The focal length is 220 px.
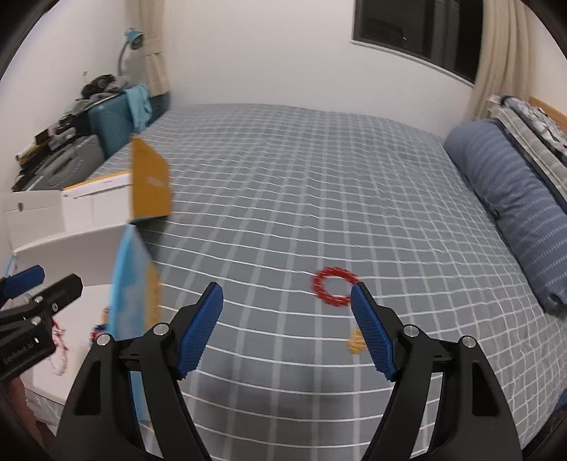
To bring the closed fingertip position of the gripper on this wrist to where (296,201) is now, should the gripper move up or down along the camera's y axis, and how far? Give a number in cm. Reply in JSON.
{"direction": "up", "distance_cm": 10.2}

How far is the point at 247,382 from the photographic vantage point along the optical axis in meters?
0.21

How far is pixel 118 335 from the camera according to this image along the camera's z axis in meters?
0.14

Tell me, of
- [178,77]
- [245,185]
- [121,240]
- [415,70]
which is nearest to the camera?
[121,240]

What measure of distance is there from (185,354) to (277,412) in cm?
20.6

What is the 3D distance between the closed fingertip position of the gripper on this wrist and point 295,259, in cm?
23.1

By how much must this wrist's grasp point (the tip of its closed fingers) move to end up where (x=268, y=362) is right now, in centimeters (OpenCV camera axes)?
(-2.6, 12.2, 10.0)

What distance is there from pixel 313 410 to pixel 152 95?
4.282 ft

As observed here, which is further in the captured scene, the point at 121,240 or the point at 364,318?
the point at 121,240

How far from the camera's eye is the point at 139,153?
24.6cm

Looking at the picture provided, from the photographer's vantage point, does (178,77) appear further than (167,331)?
Yes

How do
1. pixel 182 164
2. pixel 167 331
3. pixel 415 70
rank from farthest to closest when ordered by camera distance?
1. pixel 415 70
2. pixel 182 164
3. pixel 167 331

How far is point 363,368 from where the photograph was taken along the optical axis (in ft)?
0.73

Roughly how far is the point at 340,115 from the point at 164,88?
3.020 feet

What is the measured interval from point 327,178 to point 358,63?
0.70 metres

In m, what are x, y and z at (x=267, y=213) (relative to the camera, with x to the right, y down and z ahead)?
(-0.045, -0.036, 0.448)

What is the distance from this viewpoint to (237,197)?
19.16 inches

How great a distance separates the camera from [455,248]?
15.74 inches

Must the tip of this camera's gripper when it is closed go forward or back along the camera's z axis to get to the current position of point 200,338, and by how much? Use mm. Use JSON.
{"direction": "back", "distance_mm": 52}

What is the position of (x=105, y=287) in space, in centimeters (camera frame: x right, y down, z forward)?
(-31.8, 9.7, 26.9)

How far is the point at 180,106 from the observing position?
986 millimetres

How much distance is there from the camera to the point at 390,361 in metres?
0.06

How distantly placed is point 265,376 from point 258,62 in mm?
1153

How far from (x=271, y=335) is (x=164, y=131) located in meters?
0.96

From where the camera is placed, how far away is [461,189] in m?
0.62

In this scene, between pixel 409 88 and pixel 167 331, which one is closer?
pixel 167 331

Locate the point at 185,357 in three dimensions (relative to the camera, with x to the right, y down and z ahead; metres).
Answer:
(-0.037, 0.045, 0.061)
